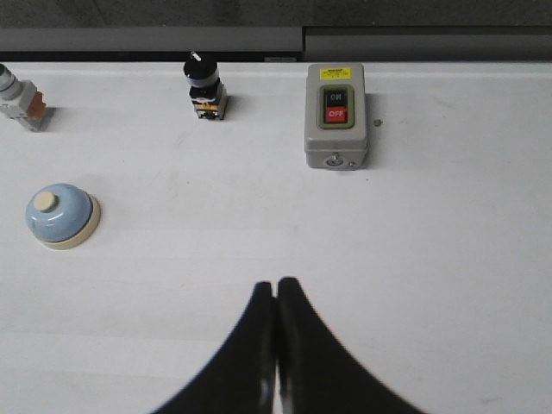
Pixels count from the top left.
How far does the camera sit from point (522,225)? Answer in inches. approximately 15.2 in
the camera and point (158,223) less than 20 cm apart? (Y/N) N
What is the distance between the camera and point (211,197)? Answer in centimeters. approximately 42.7 cm
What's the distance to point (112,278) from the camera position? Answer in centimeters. approximately 39.2 cm
